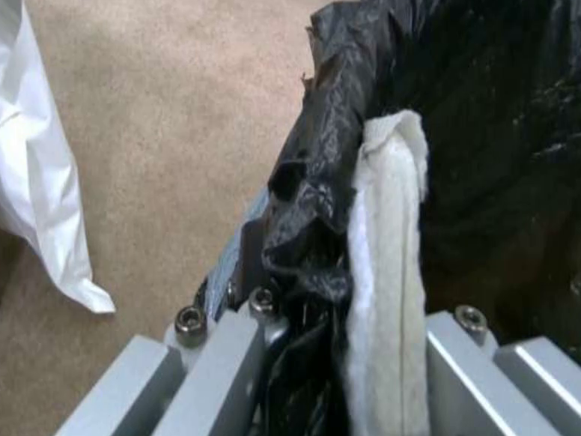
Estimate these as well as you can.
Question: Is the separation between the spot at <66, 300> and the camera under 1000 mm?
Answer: yes

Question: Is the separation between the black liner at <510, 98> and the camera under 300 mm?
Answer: yes

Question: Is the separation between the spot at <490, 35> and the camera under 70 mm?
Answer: no

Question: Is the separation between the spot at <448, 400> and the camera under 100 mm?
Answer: yes

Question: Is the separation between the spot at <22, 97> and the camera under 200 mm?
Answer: no

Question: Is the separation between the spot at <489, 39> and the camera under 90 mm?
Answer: no

